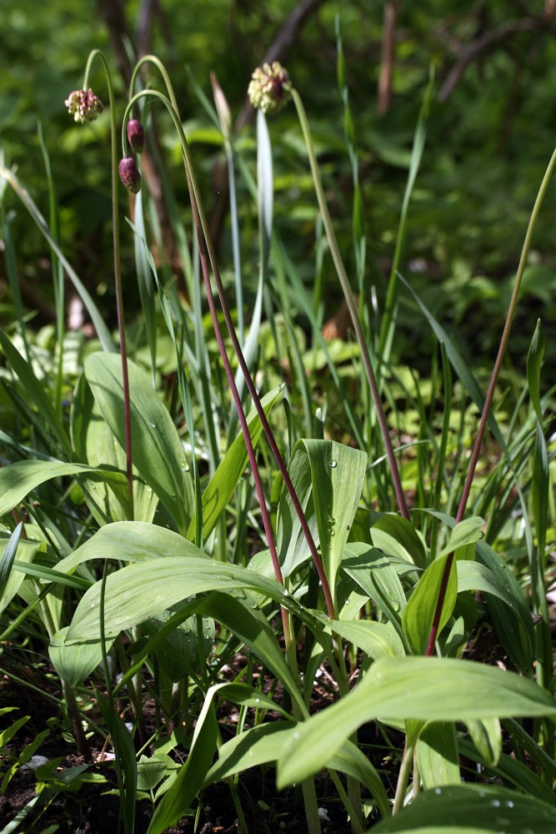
farther of the tall thin stalk at pixel (117, 259) and the green leaf at pixel (271, 748):
tall thin stalk
spatial distance the tall thin stalk at pixel (117, 259) to the green leaf at pixel (271, 748) (m):
0.288
the spot at (40, 696) ↔ the curved flower stalk at pixel (227, 314) distance (m):
0.278
the spot at (40, 696) camera range (m):
0.703
the spot at (34, 681) depth estimate (m):
0.702
the curved flower stalk at pixel (227, 314) depth (from camera) (m):
0.596
closer to camera (the spot at (118, 596) vs the spot at (147, 413)):
spot at (118, 596)
